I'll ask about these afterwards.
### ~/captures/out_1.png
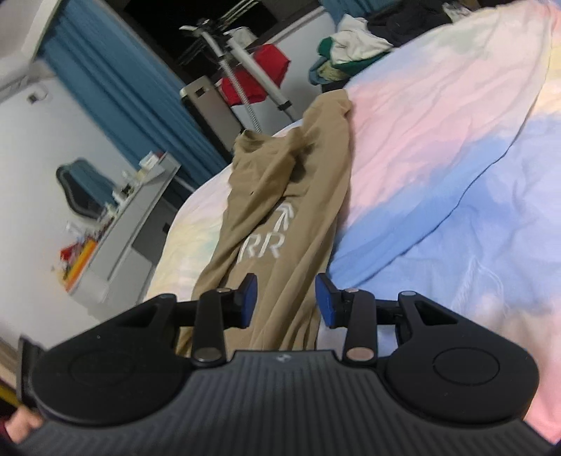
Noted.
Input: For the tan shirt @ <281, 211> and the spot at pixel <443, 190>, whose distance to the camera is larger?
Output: The tan shirt @ <281, 211>
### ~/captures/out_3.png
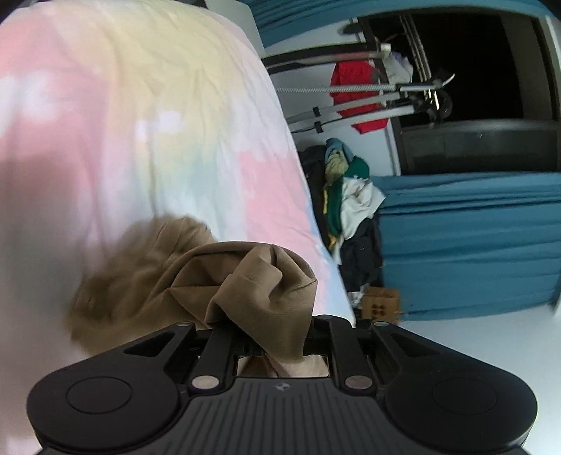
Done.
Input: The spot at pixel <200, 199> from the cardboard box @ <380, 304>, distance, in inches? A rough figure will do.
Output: 72 in
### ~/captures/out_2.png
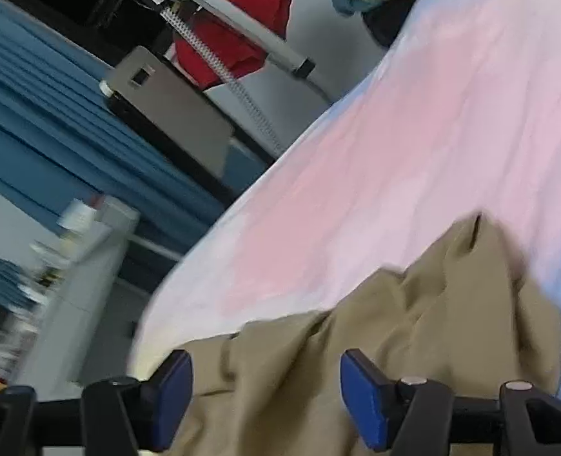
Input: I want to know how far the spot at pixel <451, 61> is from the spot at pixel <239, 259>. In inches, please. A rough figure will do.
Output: 13 in
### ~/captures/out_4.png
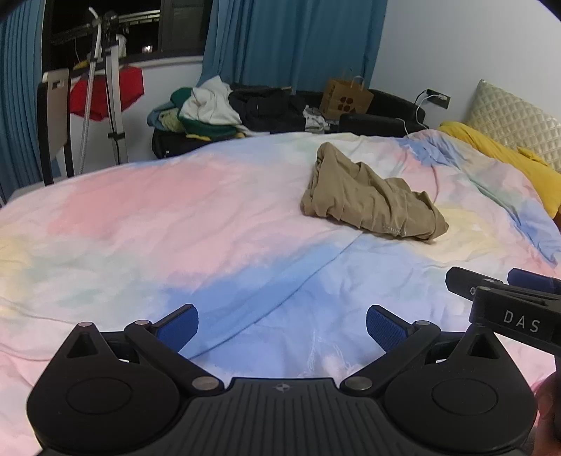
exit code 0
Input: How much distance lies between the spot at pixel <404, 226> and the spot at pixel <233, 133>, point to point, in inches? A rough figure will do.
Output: 39 in
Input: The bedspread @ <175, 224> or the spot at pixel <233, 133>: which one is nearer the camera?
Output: The bedspread @ <175, 224>
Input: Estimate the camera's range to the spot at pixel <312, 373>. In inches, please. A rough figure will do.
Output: 10 in
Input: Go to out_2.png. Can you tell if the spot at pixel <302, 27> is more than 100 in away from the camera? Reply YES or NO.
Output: NO
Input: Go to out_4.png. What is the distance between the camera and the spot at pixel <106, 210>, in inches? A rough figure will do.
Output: 16 in
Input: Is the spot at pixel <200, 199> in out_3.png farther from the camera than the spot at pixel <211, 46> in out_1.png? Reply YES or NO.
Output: NO
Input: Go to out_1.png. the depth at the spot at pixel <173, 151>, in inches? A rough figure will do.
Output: 78 in
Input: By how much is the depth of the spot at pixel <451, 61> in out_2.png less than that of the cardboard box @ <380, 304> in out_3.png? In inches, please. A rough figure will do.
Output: 57 in
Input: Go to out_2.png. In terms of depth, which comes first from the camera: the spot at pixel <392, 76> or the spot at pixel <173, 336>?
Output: The spot at pixel <392, 76>
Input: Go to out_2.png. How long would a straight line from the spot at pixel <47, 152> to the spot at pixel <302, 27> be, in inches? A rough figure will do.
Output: 51 in
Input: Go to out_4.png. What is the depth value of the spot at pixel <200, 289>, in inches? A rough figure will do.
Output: 13 in
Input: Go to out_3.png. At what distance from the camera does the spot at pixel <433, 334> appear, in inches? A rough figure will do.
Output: 74 in
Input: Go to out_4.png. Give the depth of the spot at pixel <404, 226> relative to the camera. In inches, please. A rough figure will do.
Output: 17 in
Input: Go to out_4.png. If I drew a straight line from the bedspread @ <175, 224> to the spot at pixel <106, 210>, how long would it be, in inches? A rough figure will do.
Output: 6 in
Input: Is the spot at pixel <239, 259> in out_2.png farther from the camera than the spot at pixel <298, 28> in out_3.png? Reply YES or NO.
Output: NO
